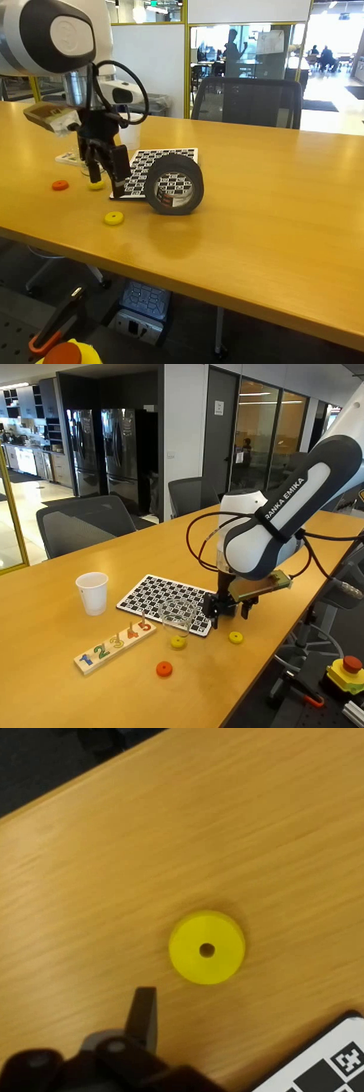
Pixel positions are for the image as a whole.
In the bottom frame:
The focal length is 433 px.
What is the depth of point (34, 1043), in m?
0.24
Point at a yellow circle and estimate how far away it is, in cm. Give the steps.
Position in the image: (192, 948)
Edge pixels: (168, 947), (245, 947)
Apparent span = 245 - 168 = 77 px
True span ~ 3.6 cm
Distance = focal length * true span / apparent span = 433 * 3.6 / 77 = 20.2 cm
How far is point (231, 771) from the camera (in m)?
0.19
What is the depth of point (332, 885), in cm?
20.6
